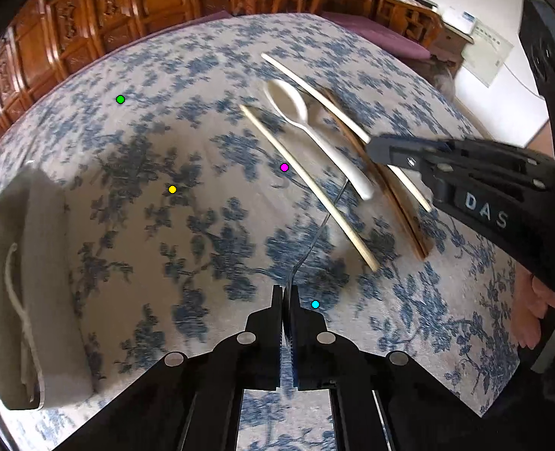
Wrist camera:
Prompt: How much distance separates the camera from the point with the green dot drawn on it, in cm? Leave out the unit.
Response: 23.0

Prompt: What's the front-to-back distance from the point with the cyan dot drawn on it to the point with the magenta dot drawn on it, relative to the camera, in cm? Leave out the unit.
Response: 4.4

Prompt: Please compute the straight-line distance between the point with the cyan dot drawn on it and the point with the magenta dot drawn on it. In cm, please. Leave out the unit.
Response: 10.5

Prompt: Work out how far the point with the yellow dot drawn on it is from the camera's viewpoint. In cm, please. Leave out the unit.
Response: 16.7

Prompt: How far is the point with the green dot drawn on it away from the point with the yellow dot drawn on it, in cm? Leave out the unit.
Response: 21.0

